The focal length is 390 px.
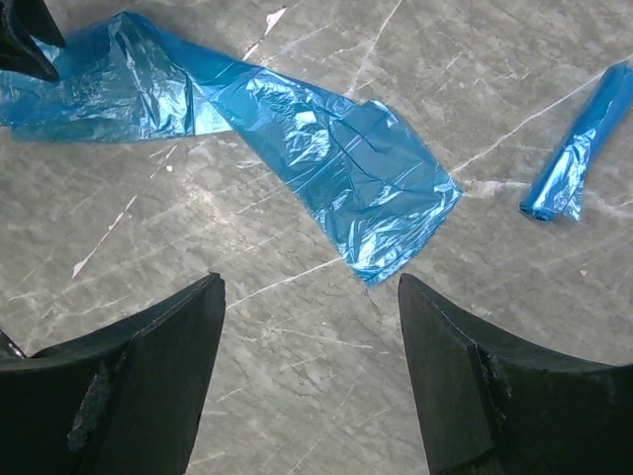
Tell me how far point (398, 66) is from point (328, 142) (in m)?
0.087

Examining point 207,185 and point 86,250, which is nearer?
point 207,185

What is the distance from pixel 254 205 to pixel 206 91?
0.102 meters

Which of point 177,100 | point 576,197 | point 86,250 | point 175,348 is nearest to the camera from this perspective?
point 175,348

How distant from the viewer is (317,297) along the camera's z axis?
1.141 feet

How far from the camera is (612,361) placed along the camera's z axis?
0.315 meters

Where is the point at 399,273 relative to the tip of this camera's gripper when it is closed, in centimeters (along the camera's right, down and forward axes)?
(7.0, 1.4, 18.6)

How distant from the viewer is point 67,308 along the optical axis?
1.277ft

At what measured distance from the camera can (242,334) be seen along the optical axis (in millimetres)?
362

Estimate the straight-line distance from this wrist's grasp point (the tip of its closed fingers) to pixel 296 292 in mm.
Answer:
205

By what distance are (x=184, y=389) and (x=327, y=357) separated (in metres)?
0.256

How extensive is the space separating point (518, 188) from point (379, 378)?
200mm

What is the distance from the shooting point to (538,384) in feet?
0.169

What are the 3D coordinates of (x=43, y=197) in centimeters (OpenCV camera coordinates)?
(-28.0, -3.8, 38.4)

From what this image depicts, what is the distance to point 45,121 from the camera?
37.1 centimetres

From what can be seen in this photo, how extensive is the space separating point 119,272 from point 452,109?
341 millimetres

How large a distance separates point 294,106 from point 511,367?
0.919ft

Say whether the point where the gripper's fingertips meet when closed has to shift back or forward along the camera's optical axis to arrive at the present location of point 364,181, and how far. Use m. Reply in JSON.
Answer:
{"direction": "forward", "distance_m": 0.180}

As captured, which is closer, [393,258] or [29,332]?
[393,258]

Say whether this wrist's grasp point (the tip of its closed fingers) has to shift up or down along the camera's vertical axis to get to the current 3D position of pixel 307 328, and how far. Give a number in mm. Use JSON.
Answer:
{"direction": "down", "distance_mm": 65}

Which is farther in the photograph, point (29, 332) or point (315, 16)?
point (29, 332)

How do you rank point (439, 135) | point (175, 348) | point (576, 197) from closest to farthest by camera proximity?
point (175, 348)
point (576, 197)
point (439, 135)

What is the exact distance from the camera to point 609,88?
28.0 centimetres

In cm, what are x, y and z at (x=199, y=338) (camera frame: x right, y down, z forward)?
(-3.8, 3.2, 11.9)

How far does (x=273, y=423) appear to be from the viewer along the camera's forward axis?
36.4 centimetres

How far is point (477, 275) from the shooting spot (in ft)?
1.068

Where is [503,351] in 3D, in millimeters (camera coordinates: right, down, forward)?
(36, 23, 76)
